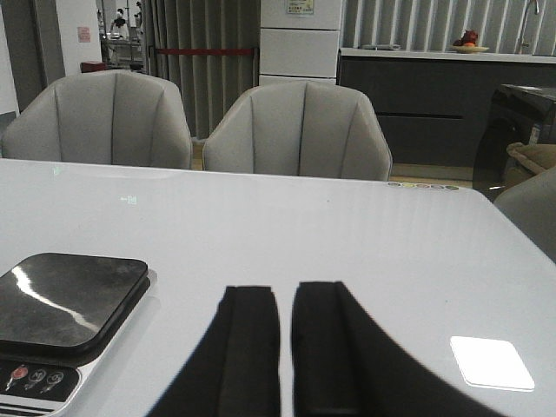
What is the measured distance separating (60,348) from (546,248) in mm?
729

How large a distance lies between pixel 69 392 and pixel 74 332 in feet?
0.18

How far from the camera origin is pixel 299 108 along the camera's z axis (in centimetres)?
117.7

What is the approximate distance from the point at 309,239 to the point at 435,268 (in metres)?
0.17

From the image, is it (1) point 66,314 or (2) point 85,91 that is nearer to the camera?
(1) point 66,314

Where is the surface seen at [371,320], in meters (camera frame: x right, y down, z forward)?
(0.025, 0.032, 0.114)

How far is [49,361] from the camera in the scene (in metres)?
0.34

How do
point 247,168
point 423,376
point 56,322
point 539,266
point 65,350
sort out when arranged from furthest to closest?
point 247,168, point 539,266, point 56,322, point 65,350, point 423,376

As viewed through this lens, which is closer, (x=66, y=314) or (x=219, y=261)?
(x=66, y=314)

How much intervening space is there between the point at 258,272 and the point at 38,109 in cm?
91.2

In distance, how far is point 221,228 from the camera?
64.5 cm

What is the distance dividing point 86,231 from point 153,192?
178mm

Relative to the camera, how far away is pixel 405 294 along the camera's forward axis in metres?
0.50

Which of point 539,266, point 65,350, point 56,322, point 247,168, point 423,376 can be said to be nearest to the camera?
point 423,376

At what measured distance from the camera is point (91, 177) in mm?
833

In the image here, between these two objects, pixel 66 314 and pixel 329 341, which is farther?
pixel 66 314

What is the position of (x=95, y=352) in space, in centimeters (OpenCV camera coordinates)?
(-14.7, 12.5, 35.2)

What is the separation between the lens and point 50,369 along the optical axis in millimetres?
337

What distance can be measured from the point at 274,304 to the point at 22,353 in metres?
0.32

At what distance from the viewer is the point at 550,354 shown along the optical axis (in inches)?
16.21

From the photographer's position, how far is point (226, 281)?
505mm

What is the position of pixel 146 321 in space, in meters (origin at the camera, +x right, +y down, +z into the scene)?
(-0.130, 0.124, 0.433)

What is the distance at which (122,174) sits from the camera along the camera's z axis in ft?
2.83
